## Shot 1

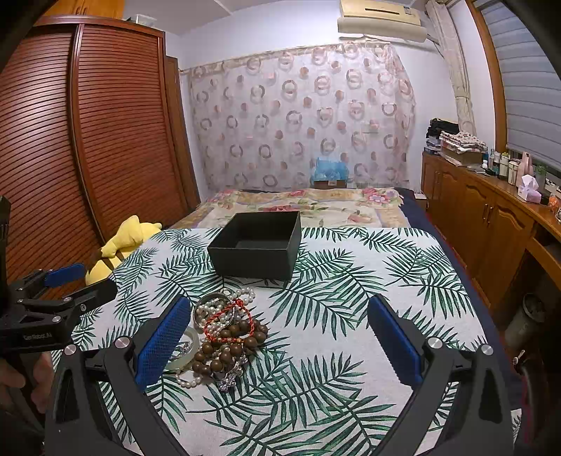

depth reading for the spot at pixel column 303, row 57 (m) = 1.5
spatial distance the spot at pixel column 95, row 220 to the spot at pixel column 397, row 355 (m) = 1.1
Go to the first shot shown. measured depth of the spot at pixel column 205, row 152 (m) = 2.2
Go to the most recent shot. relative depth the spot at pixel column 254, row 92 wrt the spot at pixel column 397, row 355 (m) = 1.7
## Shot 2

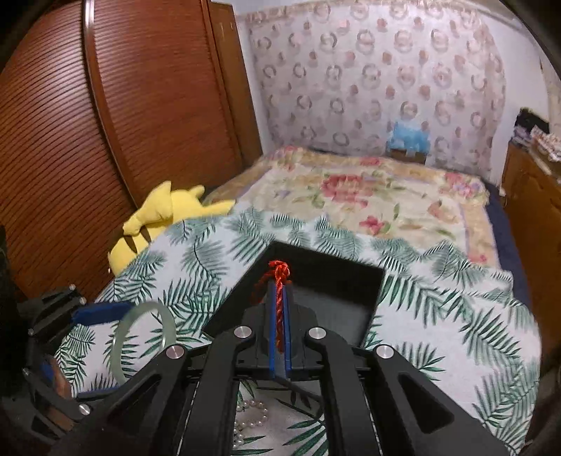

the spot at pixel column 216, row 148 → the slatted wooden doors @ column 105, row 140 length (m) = 0.6
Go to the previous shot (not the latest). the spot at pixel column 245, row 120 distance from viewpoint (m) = 2.0
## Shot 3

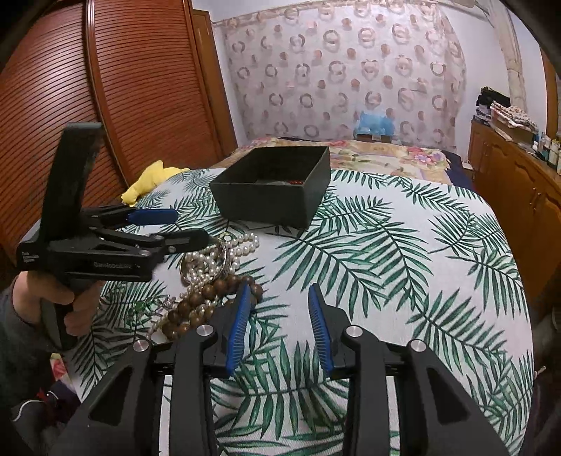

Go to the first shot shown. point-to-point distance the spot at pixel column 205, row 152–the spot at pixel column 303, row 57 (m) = 1.5
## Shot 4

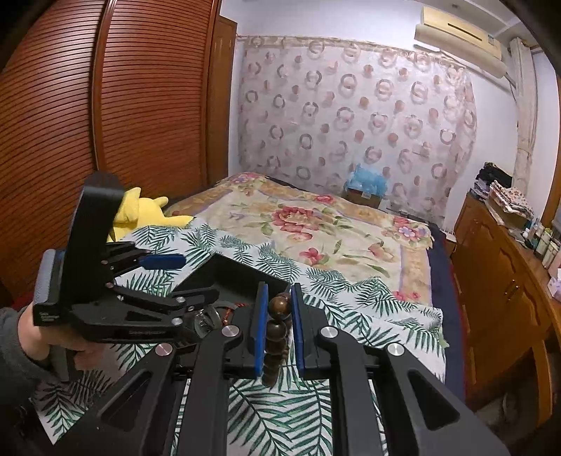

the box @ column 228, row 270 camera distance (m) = 0.3
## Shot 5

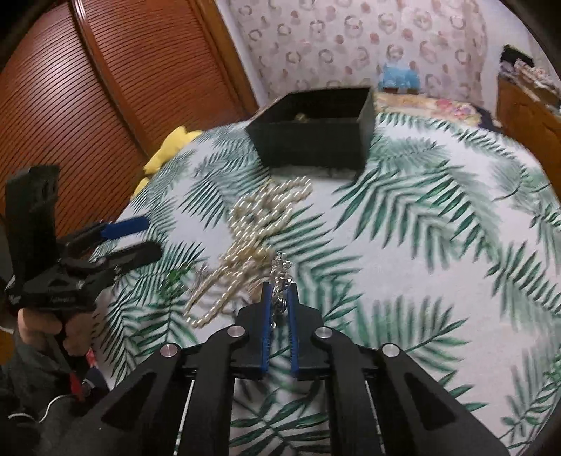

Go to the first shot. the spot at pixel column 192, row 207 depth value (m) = 1.5
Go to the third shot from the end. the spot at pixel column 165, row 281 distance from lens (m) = 0.2
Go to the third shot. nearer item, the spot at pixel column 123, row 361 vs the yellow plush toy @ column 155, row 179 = spot at pixel column 123, row 361
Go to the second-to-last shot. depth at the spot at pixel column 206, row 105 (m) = 1.1
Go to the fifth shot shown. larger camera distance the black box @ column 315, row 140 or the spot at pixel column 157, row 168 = spot at pixel column 157, row 168
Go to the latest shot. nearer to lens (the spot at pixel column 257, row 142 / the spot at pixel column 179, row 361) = spot at pixel column 179, row 361
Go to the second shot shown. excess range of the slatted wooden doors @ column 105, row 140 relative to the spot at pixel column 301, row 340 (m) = 0.5
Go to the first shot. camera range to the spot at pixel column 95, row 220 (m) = 0.7
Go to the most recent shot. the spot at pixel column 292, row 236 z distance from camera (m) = 0.2
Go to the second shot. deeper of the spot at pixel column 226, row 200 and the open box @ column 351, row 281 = spot at pixel column 226, row 200
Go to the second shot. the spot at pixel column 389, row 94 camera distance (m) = 1.3
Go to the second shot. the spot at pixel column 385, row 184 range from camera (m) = 0.9
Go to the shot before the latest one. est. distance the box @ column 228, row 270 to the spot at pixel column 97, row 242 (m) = 0.2
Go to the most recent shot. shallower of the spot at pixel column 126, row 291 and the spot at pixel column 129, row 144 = spot at pixel column 126, row 291
